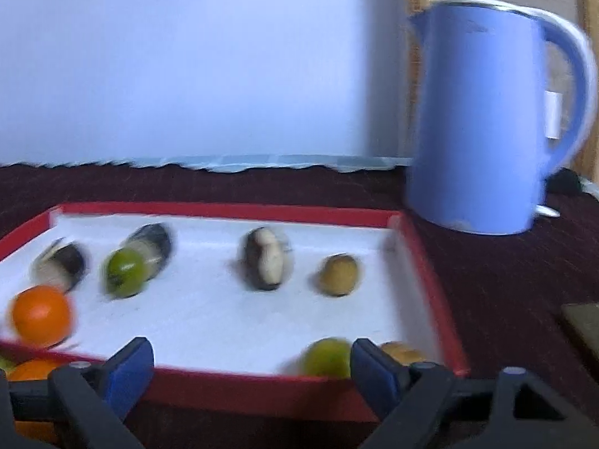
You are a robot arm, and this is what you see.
In this shot, the vertical image direction of the blue kettle with respect to the green fruit at column 125, row 268 is up.
the depth move for the blue kettle to reach the orange at column 41, row 313, relative to the camera, is closer
If the blue kettle were picked up and set down at the orange at column 41, row 313, it would have traveled across the image to the left.
Measured along the camera's axes, the move that sends the dark cloth at column 509, row 288 to where the green fruit at column 125, row 268 is comes to 279 mm to the left, 17 mm up and 2 mm forward.
